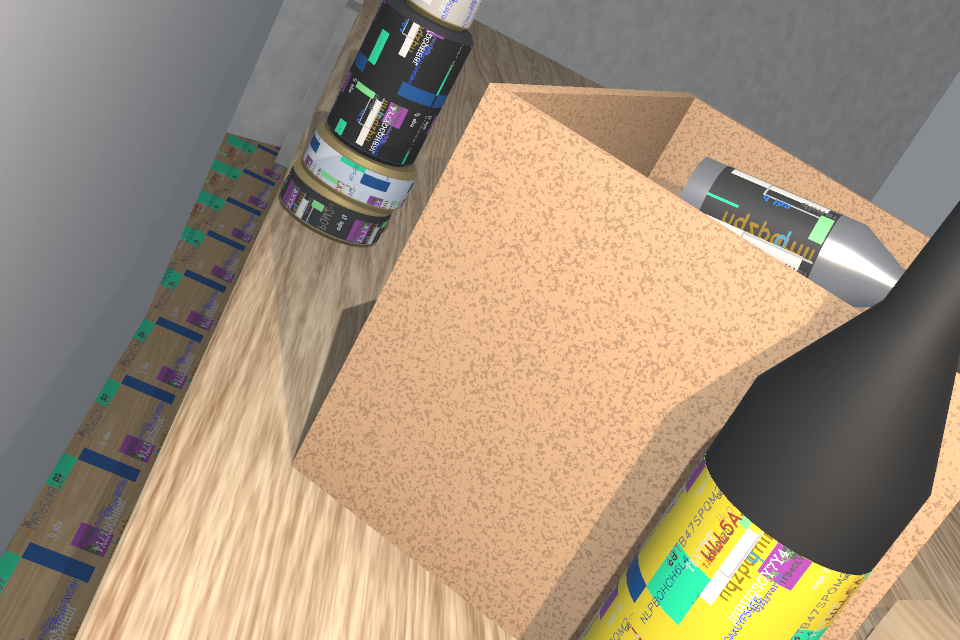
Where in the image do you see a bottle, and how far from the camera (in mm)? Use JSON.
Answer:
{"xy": [796, 232], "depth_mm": 703}

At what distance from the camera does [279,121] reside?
148.78 inches

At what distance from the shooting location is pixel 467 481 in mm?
553

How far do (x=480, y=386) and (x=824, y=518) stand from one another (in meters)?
0.183

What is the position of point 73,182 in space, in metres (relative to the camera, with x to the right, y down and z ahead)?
(-0.296, -0.100, 0.846)

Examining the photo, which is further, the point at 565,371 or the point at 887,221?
the point at 887,221

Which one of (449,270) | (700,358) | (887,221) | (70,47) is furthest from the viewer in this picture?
(887,221)

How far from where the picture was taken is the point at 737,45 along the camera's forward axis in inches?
181.98

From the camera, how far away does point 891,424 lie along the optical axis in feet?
1.329

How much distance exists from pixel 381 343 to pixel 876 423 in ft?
0.796

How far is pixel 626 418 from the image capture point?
20.31 inches

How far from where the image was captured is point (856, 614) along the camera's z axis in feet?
1.606

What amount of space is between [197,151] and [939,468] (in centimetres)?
153.0

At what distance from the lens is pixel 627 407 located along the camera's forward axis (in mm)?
515

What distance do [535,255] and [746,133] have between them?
376 mm

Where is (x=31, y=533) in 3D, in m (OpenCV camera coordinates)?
(-0.673, 0.321, 1.741)

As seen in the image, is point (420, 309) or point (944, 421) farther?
point (420, 309)

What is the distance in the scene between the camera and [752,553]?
42.2 centimetres
